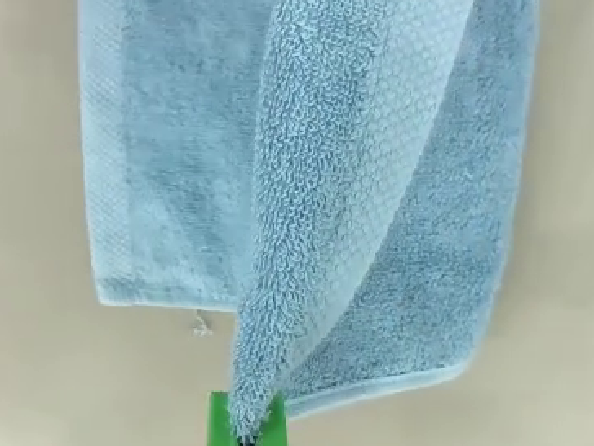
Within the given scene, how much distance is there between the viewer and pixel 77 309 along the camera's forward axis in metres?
0.27

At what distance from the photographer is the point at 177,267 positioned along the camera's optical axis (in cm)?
25.0

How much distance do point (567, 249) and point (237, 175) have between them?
0.14 meters

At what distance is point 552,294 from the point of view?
23.8cm

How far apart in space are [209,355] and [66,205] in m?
0.10

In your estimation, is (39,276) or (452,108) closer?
(452,108)

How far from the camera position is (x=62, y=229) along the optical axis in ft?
0.83

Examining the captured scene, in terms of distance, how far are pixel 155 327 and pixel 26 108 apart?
0.12 m

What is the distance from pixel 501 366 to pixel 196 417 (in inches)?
5.84

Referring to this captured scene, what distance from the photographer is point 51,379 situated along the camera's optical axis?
0.28 m

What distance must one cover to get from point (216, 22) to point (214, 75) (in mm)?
21

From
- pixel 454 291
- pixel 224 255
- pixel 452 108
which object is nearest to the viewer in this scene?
pixel 452 108

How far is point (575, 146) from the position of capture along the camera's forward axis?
21.7 centimetres

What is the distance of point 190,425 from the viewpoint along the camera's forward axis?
0.28 meters

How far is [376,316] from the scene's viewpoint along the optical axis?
8.44 inches

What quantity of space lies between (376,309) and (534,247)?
75 mm

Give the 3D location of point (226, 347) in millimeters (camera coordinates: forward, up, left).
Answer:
(263, -56, 32)

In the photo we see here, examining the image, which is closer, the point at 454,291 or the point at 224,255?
the point at 454,291

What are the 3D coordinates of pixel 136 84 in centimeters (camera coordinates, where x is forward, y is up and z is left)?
(22.3, 5.5, 6.2)

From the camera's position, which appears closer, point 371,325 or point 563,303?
point 371,325

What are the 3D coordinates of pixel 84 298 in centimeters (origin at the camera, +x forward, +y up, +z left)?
(26.3, -3.4, 9.9)

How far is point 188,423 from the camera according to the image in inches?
11.05

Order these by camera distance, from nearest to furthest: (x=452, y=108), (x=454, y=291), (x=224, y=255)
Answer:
(x=452, y=108) → (x=454, y=291) → (x=224, y=255)
